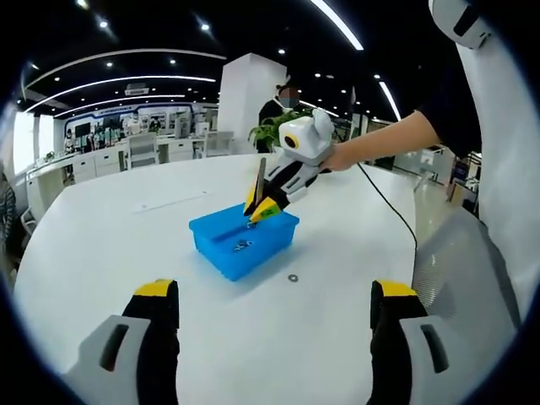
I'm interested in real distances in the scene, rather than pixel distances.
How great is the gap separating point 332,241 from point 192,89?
247.09 inches

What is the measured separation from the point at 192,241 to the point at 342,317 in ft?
0.936

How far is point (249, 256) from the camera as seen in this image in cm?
24.4

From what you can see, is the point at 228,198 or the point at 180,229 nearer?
the point at 180,229

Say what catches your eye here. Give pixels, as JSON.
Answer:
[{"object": "plant", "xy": [274, 130]}]

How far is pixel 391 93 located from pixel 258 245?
16.788 feet

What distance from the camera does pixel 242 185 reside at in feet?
2.121

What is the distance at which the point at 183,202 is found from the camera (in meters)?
0.462

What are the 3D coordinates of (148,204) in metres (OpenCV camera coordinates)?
(-0.359, 0.004, 0.418)

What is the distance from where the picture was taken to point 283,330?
0.566 feet

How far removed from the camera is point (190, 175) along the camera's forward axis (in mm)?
703

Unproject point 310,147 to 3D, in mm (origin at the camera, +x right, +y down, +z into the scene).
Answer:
(54, -82, 249)

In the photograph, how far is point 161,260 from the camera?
24.8 cm

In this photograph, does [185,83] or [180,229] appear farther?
[185,83]

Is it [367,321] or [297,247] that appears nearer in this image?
[367,321]

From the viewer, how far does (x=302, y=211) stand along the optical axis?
0.488 metres

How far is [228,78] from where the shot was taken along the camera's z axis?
9.974ft

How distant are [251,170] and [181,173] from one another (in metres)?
0.344
